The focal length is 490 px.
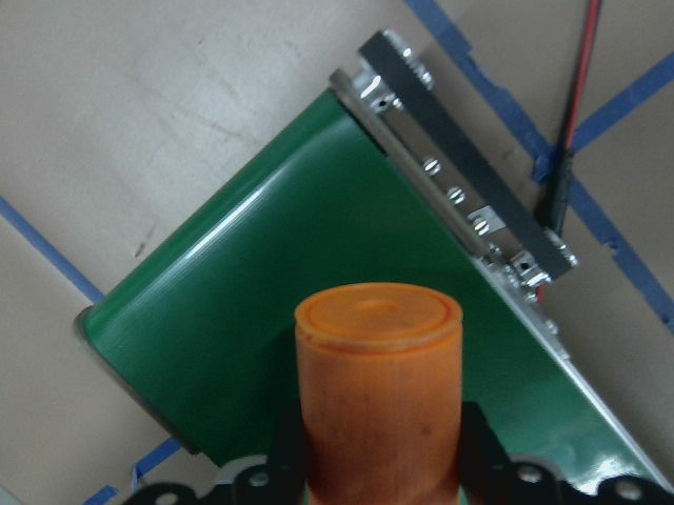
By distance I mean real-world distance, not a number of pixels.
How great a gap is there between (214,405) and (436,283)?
0.11m

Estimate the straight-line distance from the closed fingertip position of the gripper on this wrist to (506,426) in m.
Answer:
0.07

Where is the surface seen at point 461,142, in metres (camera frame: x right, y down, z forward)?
(0.043, -0.040, 0.174)

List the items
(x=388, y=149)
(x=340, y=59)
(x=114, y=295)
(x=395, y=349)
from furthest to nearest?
(x=340, y=59)
(x=114, y=295)
(x=388, y=149)
(x=395, y=349)

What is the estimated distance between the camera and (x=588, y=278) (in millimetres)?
244

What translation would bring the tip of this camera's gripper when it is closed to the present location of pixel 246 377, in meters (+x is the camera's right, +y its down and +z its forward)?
(-0.051, -0.006, 0.044)

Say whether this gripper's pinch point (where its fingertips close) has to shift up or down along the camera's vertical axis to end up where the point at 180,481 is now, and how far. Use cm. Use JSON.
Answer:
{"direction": "down", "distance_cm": 9.7}

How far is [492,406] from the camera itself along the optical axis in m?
0.19

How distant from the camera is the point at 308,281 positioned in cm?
18.6

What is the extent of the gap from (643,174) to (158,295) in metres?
0.22

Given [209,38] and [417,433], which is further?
[209,38]

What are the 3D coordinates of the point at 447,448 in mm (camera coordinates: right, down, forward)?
(29, 53, 132)

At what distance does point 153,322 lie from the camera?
201 mm

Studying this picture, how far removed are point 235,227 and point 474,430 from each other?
0.354 ft

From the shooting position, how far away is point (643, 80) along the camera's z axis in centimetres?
21.1

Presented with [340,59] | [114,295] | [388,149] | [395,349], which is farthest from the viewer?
[340,59]

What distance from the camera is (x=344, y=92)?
0.16 m

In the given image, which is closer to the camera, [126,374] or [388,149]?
[388,149]

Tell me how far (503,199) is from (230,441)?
15.6 centimetres

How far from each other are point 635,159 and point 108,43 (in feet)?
0.84

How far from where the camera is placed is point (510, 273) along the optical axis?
19.6 cm

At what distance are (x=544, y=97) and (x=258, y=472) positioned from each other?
0.20 metres

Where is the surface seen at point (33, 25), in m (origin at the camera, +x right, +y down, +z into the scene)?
(-0.153, -0.114, 0.243)

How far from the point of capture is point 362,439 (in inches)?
4.93

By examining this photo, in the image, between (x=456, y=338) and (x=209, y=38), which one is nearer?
(x=456, y=338)

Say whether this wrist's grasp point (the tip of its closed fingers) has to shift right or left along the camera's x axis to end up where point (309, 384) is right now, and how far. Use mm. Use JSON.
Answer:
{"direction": "left", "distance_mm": 21}

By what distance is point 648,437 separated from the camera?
27.0 centimetres
